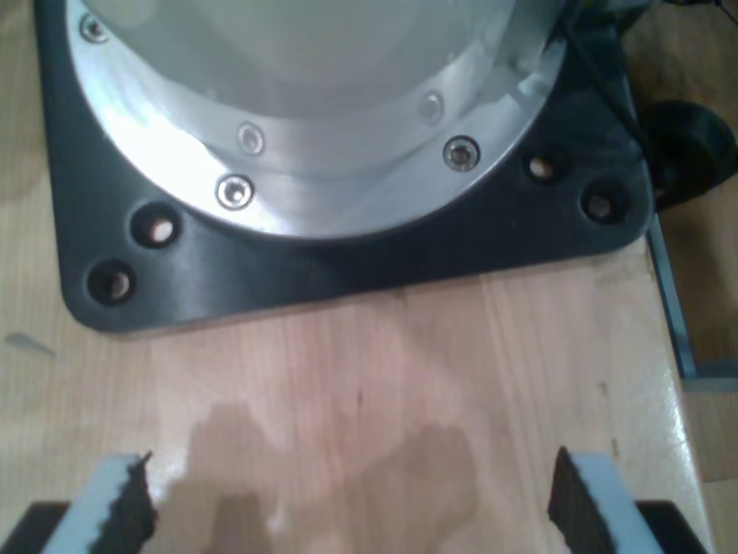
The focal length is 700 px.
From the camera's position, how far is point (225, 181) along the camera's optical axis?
0.164 metres

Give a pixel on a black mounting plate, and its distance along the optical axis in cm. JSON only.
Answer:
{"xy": [347, 260], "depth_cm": 17.3}

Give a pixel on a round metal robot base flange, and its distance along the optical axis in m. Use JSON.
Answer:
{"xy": [324, 128], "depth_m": 0.151}

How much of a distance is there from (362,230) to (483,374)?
47 millimetres

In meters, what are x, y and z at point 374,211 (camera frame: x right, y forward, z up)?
(0.001, 0.163, 0.016)

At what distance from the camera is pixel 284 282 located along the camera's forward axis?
0.173m

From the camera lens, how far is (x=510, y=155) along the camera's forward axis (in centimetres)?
17.5

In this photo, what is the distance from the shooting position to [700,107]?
175 millimetres

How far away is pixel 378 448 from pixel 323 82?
8.9 centimetres

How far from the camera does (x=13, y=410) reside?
174mm

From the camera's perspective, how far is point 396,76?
0.435ft

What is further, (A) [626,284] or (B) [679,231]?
(B) [679,231]

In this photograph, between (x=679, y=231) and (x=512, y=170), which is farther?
(x=679, y=231)

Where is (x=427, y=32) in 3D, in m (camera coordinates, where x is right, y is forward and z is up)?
(0.010, 0.122, 0.043)

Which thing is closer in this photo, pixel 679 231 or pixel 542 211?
pixel 542 211

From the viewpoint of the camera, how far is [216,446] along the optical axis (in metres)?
0.171

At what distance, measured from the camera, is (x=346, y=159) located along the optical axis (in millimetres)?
160

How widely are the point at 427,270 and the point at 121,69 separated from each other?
0.087m

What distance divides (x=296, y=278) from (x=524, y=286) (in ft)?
0.185
